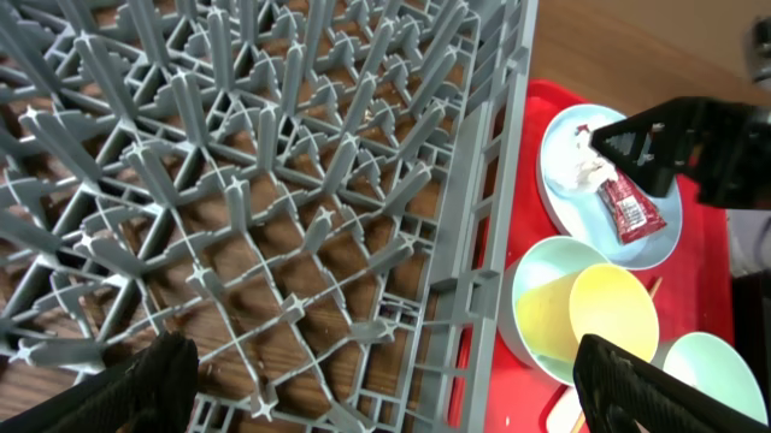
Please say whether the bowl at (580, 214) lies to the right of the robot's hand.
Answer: yes
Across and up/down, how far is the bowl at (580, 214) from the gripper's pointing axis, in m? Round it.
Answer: right: 0.20 metres / down: 0.10 metres
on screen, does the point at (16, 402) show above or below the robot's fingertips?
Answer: below
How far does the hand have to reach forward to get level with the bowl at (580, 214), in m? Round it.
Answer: 0.29 metres
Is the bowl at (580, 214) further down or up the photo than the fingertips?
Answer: up
